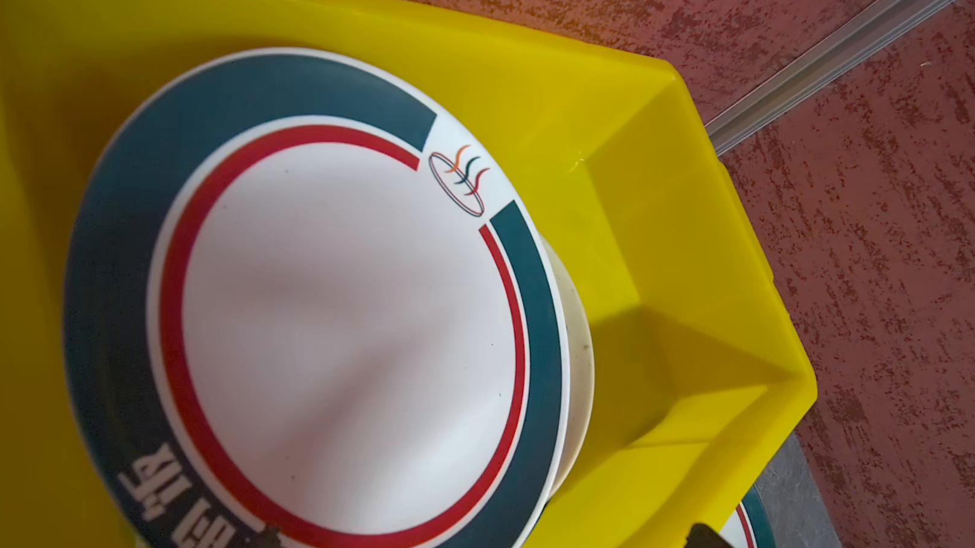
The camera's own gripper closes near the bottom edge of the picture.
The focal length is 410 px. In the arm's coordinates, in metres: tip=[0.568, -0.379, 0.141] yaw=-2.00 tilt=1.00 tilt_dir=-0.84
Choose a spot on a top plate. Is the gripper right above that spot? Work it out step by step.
Top plate: pixel (316, 351)
Spot straight below the gripper: (410, 536)
Error right in the image ≈ -0.036 m
Error up in the image ≈ 0.053 m
Image right, in the arm's axes = (cos(yaw), sin(yaw)) = (cos(-2.00), sin(-2.00)) = (-0.416, -0.909)
Image up, in the arm's axes = (-sin(yaw), cos(yaw)) = (0.909, -0.416)
Move = error right × image right + error up × image up = -0.036 × (-0.416, -0.909) + 0.053 × (0.909, -0.416) = (0.063, 0.011) m
Target = tip + move = (0.568, -0.379) + (0.063, 0.011) = (0.631, -0.368) m
Length of the move = √(0.063² + 0.011²) = 0.064 m
Lined up (within 0.02 m)? 0.064 ≥ 0.02, so no
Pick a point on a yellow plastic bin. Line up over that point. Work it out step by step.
Yellow plastic bin: pixel (42, 41)
Spot straight below the gripper: (410, 536)
Error right in the image ≈ -0.121 m
Error up in the image ≈ 0.117 m
Image right, in the arm's axes = (cos(yaw), sin(yaw)) = (cos(-2.00), sin(-2.00)) = (-0.416, -0.909)
Image up, in the arm's axes = (-sin(yaw), cos(yaw)) = (0.909, -0.416)
Move = error right × image right + error up × image up = -0.121 × (-0.416, -0.909) + 0.117 × (0.909, -0.416) = (0.157, 0.061) m
Target = tip + move = (0.568, -0.379) + (0.157, 0.061) = (0.725, -0.318) m
Length of the move = √(0.157² + 0.061²) = 0.168 m
Lined up before the move (within 0.02 m)? 0.168 ≥ 0.02, so no
